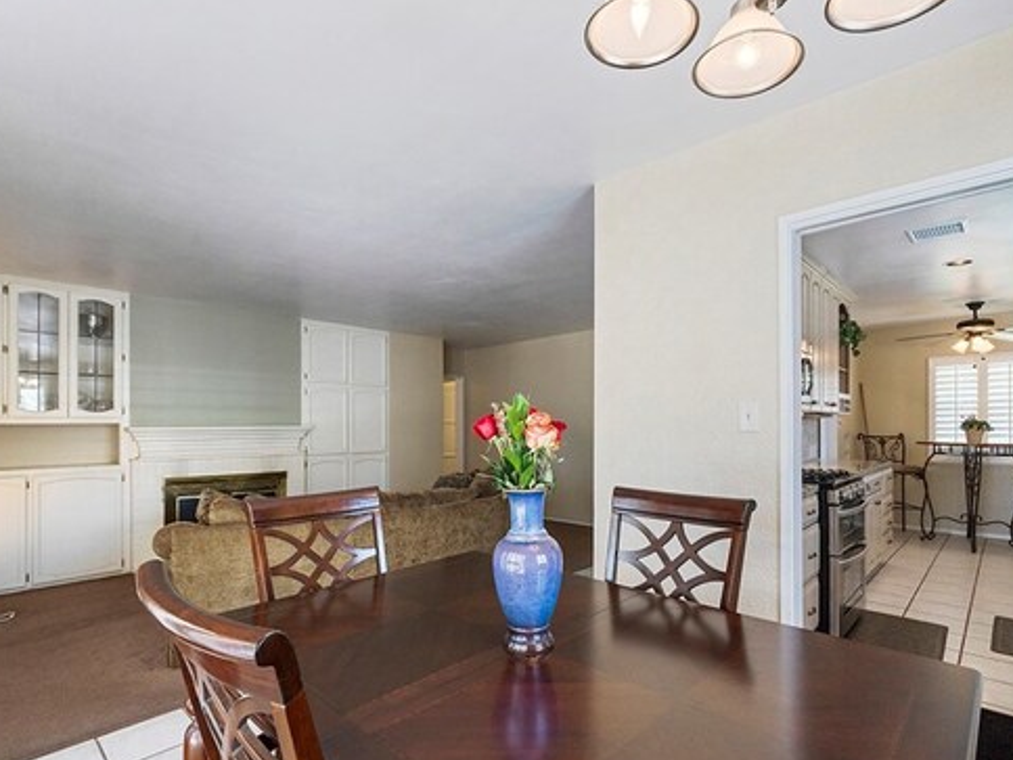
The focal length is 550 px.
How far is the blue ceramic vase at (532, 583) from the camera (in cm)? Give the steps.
Opposite edges: (528, 489), (528, 657)
Physical size: about 35.8 cm
Apparent size = 657 - 489 = 168 px
Depth = focal length * physical size / apparent size = 550 * 35.8 / 168 = 117.2 cm
